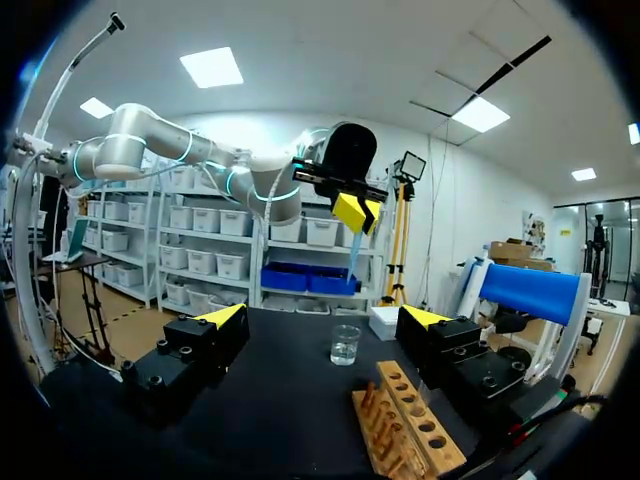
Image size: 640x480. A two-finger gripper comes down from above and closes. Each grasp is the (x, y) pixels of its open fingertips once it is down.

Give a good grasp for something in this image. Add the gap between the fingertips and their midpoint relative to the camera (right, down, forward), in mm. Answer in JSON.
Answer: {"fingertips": [[327, 340], [362, 344]], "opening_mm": 83, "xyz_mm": [48, 253, 443]}

